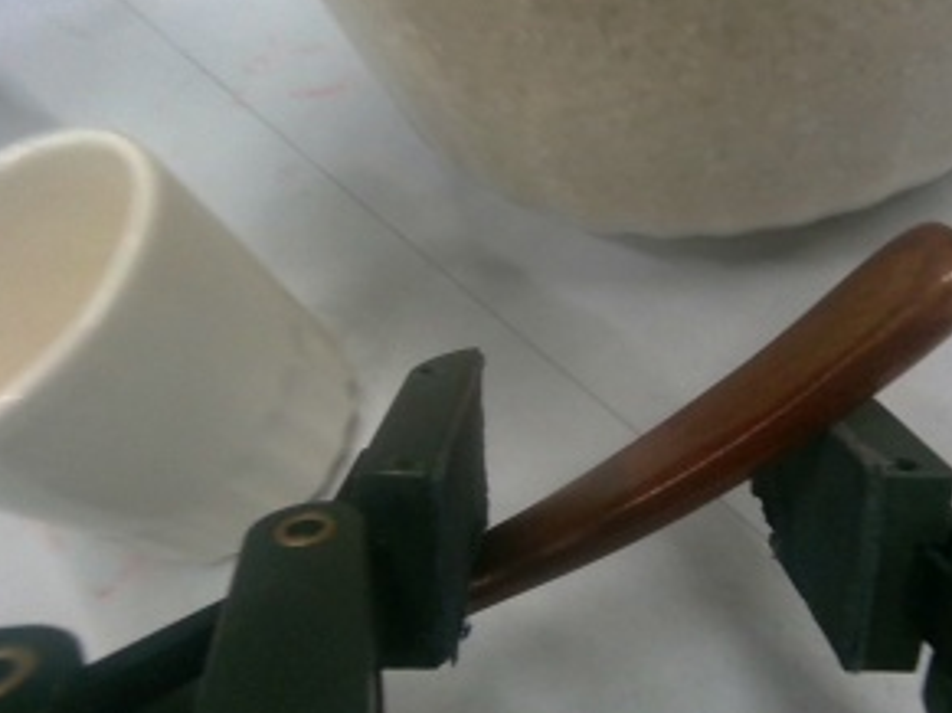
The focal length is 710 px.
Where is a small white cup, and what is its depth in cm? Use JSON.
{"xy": [76, 335], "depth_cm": 9.8}
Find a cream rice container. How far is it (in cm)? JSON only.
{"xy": [734, 89], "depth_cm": 10.1}
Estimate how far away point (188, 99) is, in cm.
25.2
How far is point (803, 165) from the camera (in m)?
0.117
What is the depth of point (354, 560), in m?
0.065
